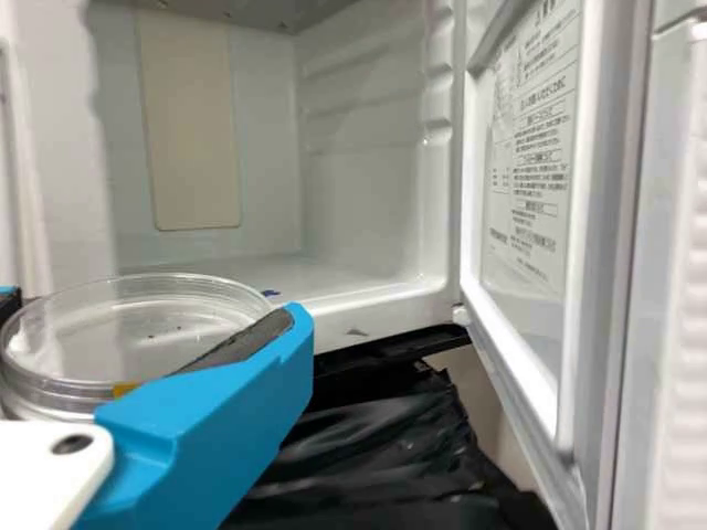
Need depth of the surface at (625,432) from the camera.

~5.9 in.

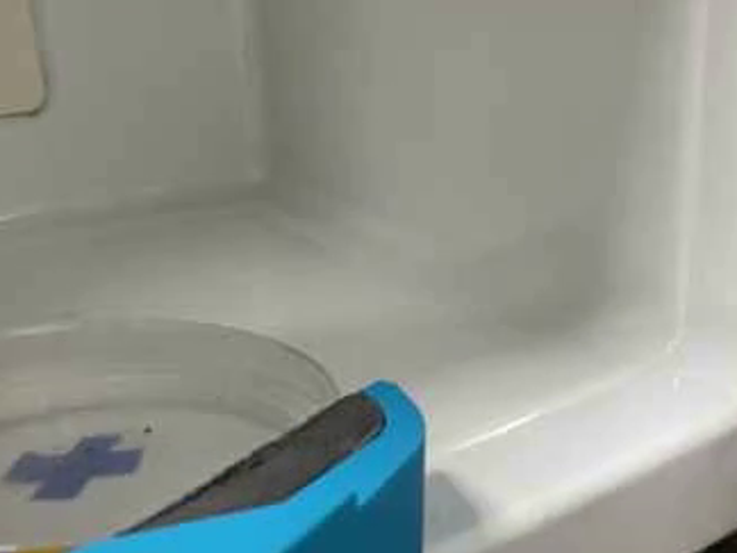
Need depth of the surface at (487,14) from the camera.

~12.5 in.

